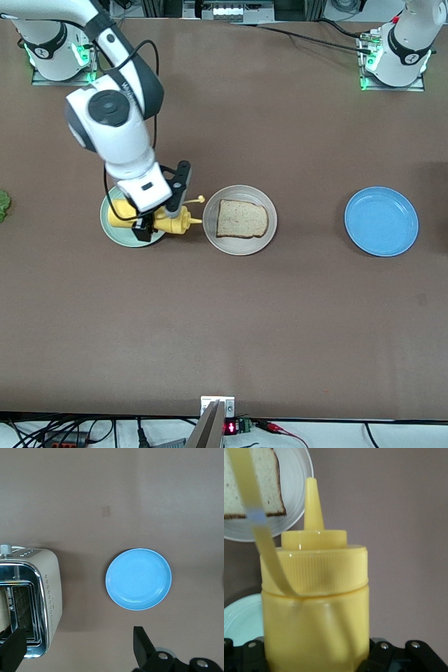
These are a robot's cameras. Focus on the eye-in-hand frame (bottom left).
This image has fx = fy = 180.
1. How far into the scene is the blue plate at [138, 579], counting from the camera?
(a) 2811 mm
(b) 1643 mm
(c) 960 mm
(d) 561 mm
d
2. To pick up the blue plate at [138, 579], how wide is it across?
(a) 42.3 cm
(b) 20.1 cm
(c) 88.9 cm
b
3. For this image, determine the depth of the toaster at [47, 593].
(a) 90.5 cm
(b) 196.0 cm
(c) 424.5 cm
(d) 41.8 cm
d
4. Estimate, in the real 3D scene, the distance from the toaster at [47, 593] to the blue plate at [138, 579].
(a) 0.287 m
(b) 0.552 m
a
